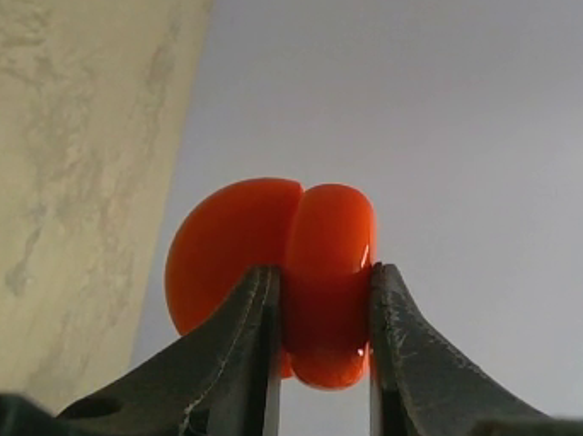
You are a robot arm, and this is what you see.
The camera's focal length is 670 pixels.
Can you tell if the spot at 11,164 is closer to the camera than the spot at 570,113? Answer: yes
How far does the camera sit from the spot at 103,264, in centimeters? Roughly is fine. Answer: 57 centimeters
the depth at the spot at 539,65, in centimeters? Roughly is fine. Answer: 76 centimeters
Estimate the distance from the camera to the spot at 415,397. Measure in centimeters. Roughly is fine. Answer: 8 centimeters
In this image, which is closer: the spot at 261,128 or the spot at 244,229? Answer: the spot at 244,229
